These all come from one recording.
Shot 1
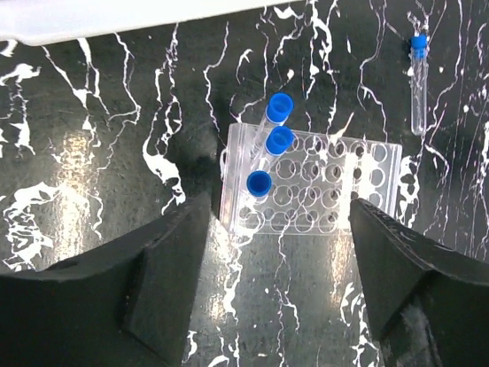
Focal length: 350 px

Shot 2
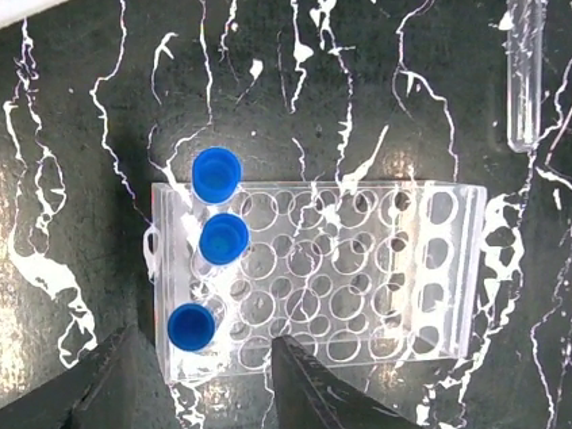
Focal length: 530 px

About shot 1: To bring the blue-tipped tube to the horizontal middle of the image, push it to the left.
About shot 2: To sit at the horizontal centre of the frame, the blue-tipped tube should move right.
